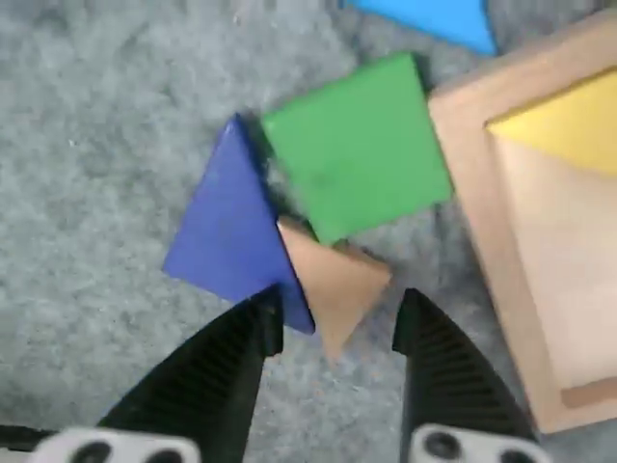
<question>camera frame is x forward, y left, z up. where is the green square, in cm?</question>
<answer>[9.9, -1.2, 1.8]</answer>
